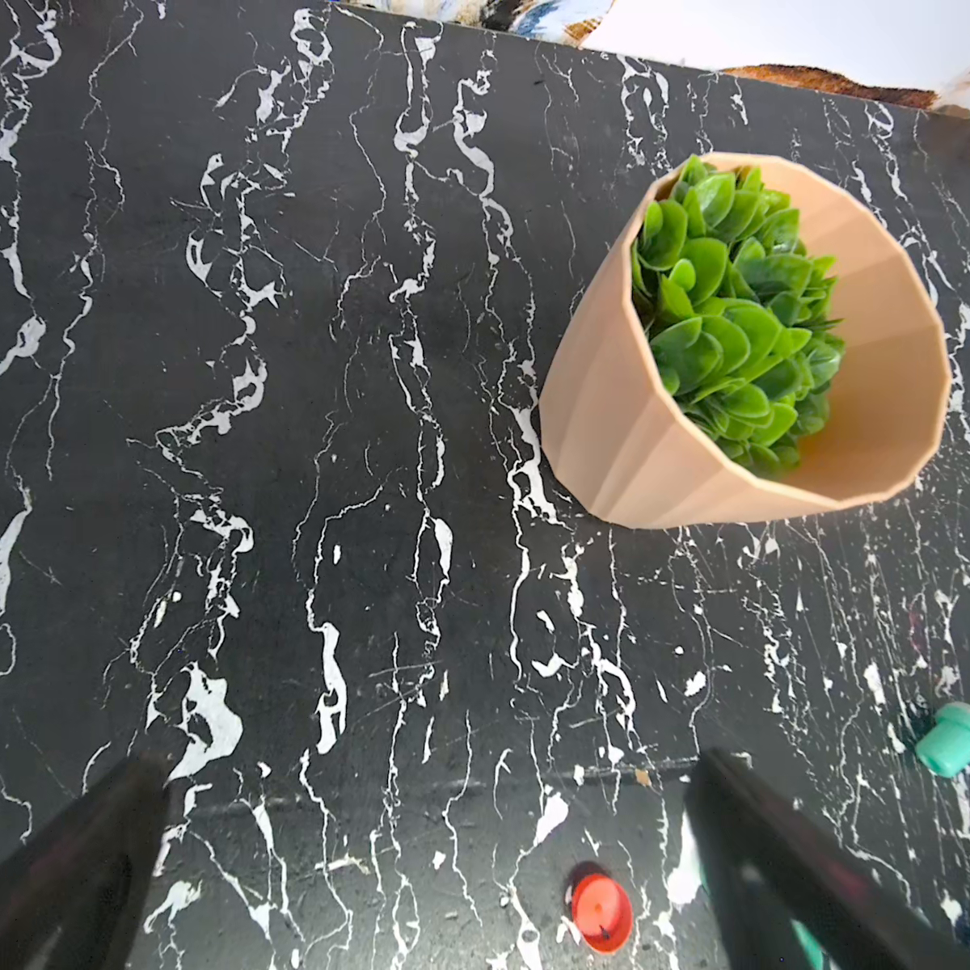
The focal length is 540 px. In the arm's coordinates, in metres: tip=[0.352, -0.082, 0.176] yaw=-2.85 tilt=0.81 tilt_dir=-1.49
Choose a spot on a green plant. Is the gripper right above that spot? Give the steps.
Green plant: pixel (732, 294)
Where the gripper would land: (357, 709)
Offset right in the picture ≈ 0.112 m
Offset up in the picture ≈ 0.130 m
Picture right, in the arm's axes = (cos(yaw), sin(yaw)) = (cos(-2.85), sin(-2.85)) = (-0.958, -0.287)
Picture up, in the arm's axes = (-sin(yaw), cos(yaw)) = (0.287, -0.958)
Move = offset right × picture right + offset up × picture up = 0.112 × (-0.958, -0.287) + 0.130 × (0.287, -0.958) = (-0.070, -0.157) m
New position = tip + move = (0.352, -0.082) + (-0.070, -0.157) = (0.282, -0.239) m
Length of the move = √((-0.070)² + (-0.157)²) = 0.172 m
Lined up (within 0.02 m)? 0.172 ≥ 0.02, so no
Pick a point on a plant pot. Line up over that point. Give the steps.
Plant pot: pixel (630, 456)
Where the gripper would land: (357, 709)
Offset right in the picture ≈ 0.093 m
Offset up in the picture ≈ 0.089 m
Picture right, in the arm's axes = (cos(yaw), sin(yaw)) = (cos(-2.85), sin(-2.85)) = (-0.958, -0.287)
Picture up, in the arm's axes = (-sin(yaw), cos(yaw)) = (0.287, -0.958)
Move = offset right × picture right + offset up × picture up = 0.093 × (-0.958, -0.287) + 0.089 × (0.287, -0.958) = (-0.064, -0.112) m
New position = tip + move = (0.352, -0.082) + (-0.064, -0.112) = (0.288, -0.194) m
Length of the move = √((-0.064)² + (-0.112)²) = 0.129 m
Lined up before moving (within 0.02 m)? 0.129 ≥ 0.02, so no
